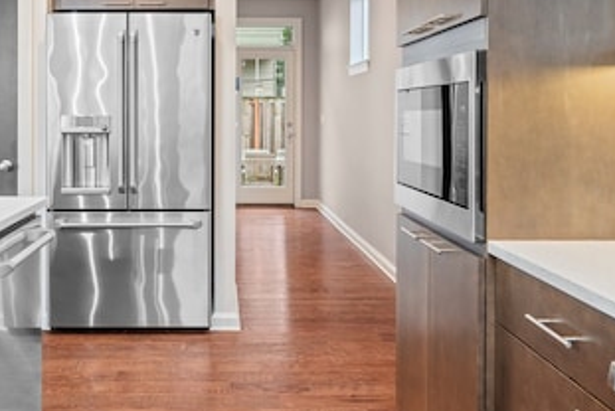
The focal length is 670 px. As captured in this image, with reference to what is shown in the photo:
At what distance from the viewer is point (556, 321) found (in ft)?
4.64

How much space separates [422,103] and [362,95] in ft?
13.5

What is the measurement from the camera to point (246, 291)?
470 centimetres

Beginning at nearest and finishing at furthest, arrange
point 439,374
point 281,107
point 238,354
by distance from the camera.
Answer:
1. point 439,374
2. point 238,354
3. point 281,107

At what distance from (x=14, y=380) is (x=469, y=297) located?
1.30 meters

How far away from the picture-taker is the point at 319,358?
3.44 m

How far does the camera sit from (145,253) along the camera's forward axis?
3691 mm

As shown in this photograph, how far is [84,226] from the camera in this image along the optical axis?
3614mm

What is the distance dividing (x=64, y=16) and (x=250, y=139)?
5.38 m

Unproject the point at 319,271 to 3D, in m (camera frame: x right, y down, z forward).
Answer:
(0.07, 0.50, 5.33)

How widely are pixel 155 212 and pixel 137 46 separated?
36.6 inches

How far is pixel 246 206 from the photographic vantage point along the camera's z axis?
8807mm

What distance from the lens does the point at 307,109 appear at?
8.63m

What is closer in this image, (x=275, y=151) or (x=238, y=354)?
(x=238, y=354)

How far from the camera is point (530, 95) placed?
1655 mm

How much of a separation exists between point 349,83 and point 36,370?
16.6 feet

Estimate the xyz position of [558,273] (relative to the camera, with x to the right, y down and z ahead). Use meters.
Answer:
(0.48, 0.13, 1.39)

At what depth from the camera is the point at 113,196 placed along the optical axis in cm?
362

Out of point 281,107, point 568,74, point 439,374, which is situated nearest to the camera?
point 568,74

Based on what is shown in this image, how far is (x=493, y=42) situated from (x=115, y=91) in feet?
8.02

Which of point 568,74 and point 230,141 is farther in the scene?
point 230,141

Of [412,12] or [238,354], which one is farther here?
[238,354]

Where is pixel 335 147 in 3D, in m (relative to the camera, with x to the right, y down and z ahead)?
(0.29, -0.66, 7.46)
